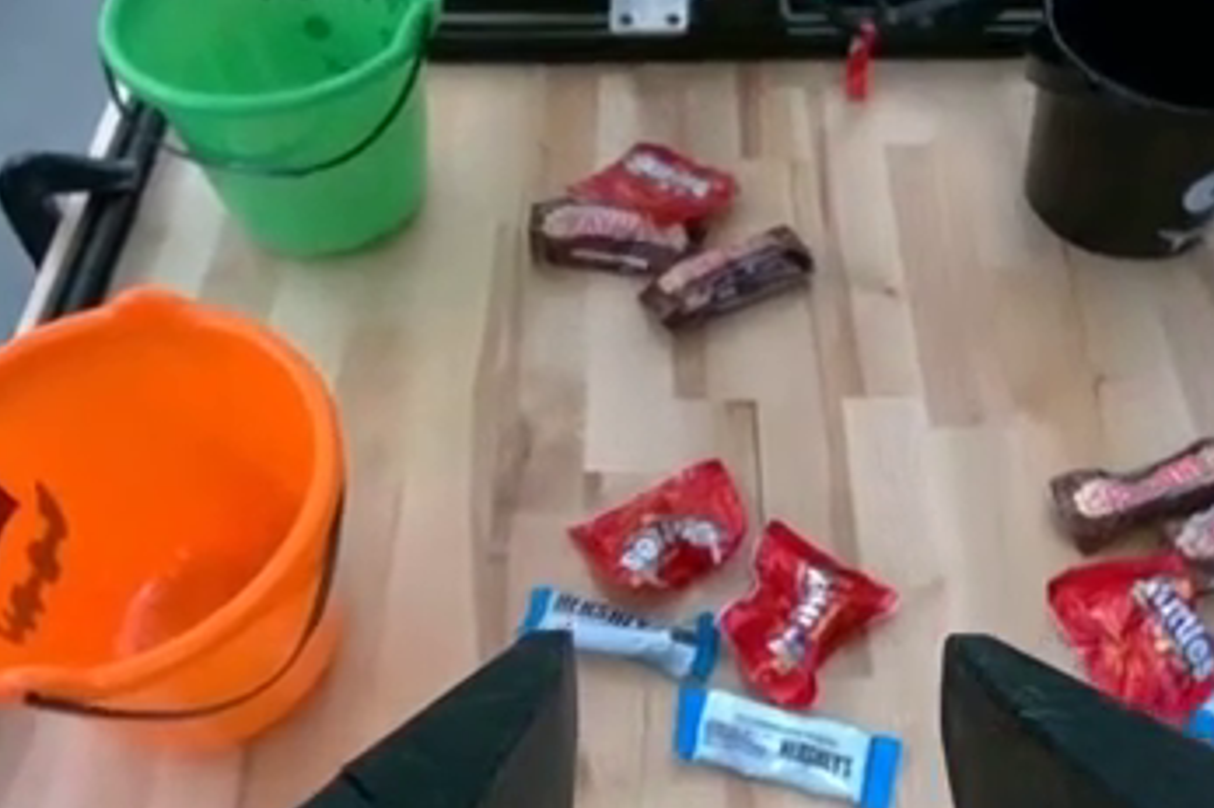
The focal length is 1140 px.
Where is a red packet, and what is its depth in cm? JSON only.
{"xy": [809, 606], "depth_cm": 49.9}
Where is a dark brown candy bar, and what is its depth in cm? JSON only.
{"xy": [1159, 491], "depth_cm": 53.0}
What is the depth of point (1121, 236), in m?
0.63
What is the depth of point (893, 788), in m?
0.47
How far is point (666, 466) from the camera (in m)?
0.57
